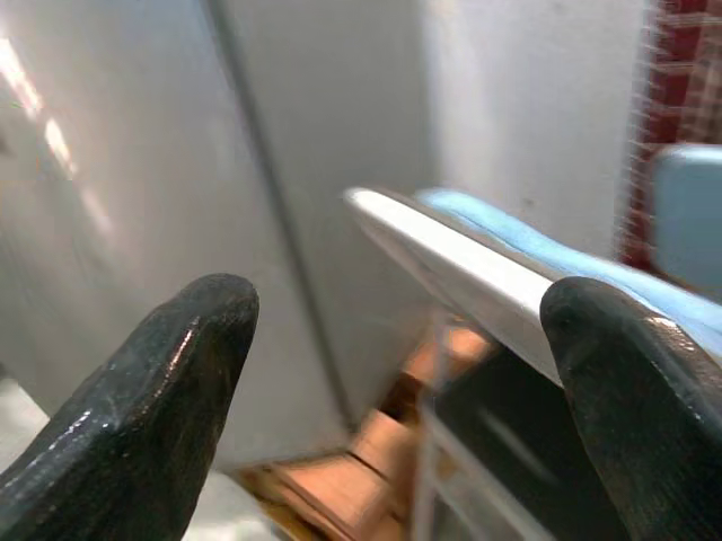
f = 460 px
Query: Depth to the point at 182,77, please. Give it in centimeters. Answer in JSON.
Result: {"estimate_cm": 39.1}
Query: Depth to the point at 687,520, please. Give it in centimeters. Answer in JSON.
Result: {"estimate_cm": 6.0}
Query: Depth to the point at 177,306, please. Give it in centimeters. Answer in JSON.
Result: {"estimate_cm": 7.7}
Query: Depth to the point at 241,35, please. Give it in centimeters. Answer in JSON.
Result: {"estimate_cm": 42.0}
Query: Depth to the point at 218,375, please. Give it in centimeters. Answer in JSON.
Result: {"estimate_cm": 7.8}
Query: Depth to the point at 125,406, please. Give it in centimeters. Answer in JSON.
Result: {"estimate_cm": 5.8}
